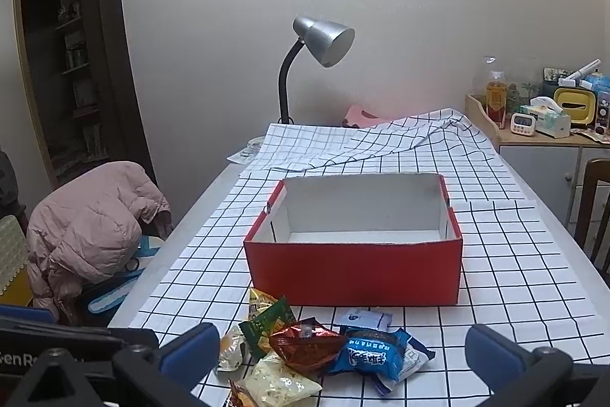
Q1. If someone viewed this photo upside down, would the blue packet located at <370, 352> look higher than the grey desk lamp to them? Format: JSON
A1. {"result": "yes"}

Q2. Would it be a mistake to say the grey desk lamp is farther from the camera than the shiny red-brown packet located at <305, 345>? Format: JSON
A2. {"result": "no"}

Q3. If the shiny red-brown packet located at <305, 345> and the grey desk lamp were slid sideways until both sat on one line of sight from the camera, which would be hidden behind the other, the shiny red-brown packet located at <305, 345> or the grey desk lamp? Format: JSON
A3. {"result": "the grey desk lamp"}

